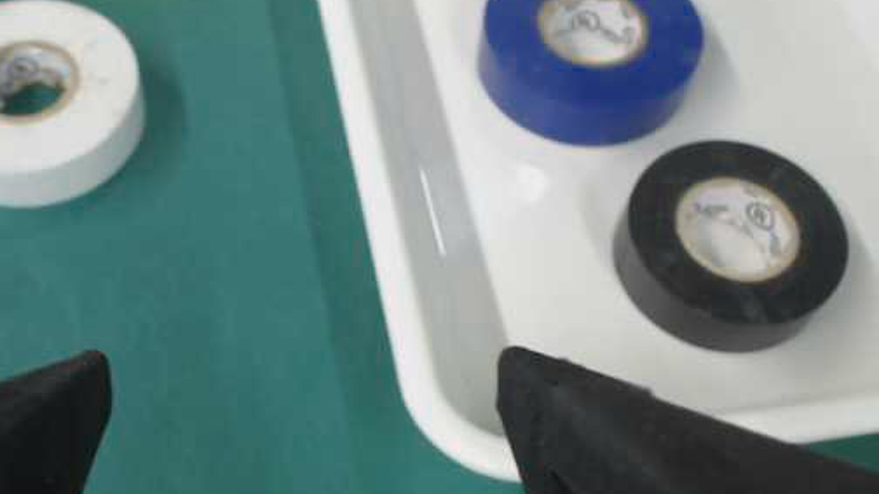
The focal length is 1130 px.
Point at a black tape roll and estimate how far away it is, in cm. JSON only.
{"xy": [729, 236], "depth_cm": 36.1}
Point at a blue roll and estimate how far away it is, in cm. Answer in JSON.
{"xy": [593, 39], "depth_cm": 39.4}
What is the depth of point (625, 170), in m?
0.378
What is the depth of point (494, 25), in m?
0.381
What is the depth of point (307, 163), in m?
0.379
